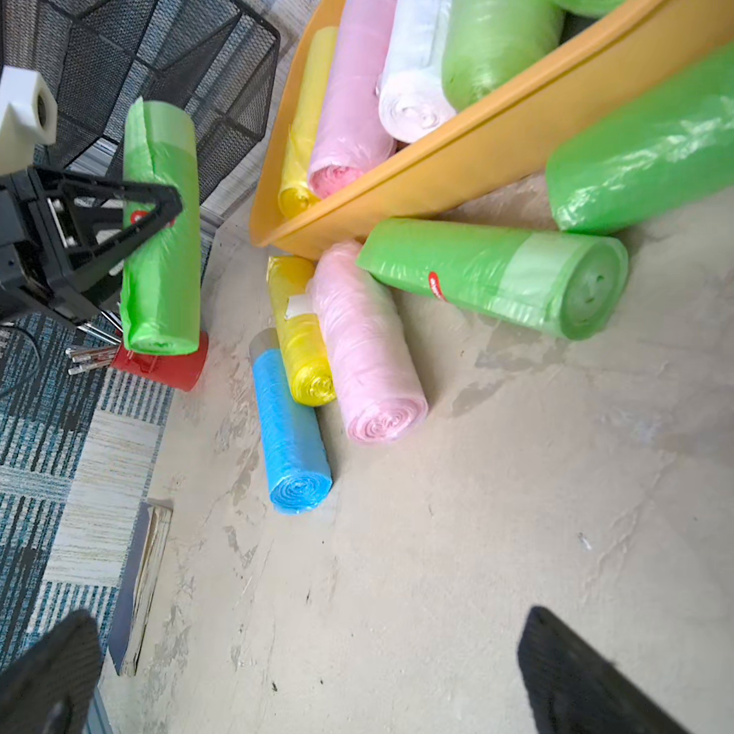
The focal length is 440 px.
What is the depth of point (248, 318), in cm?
55.0
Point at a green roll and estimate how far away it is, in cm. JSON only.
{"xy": [160, 295], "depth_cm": 26.6}
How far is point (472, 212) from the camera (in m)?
0.28
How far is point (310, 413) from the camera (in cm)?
34.9
